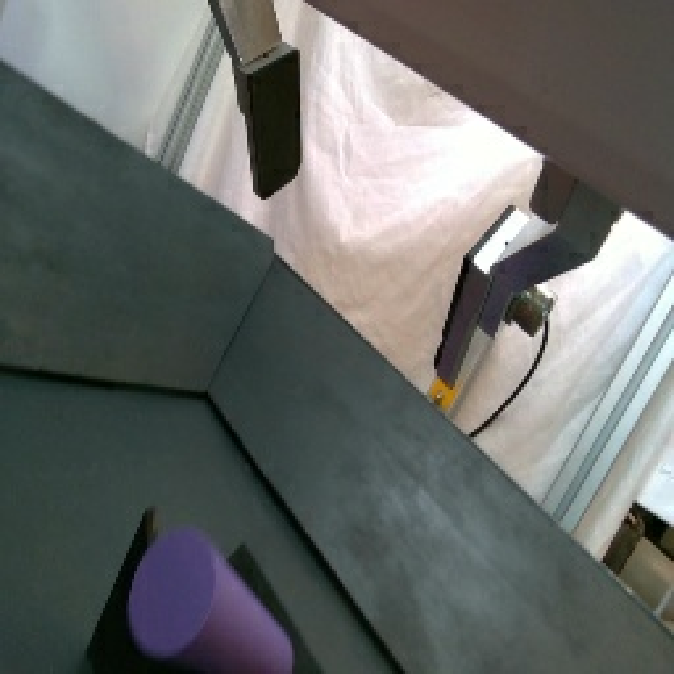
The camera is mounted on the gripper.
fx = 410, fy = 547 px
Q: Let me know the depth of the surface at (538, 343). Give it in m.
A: It's 0.56 m away.
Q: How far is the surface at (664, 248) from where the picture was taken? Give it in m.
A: Looks like 0.50 m.
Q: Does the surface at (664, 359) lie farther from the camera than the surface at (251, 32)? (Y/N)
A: Y
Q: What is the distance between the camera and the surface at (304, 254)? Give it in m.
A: Roughly 0.74 m from the viewpoint.
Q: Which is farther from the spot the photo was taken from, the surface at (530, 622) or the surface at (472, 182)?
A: Looks like the surface at (472, 182).
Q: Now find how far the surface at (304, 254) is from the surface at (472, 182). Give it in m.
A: I'd say 0.30 m.
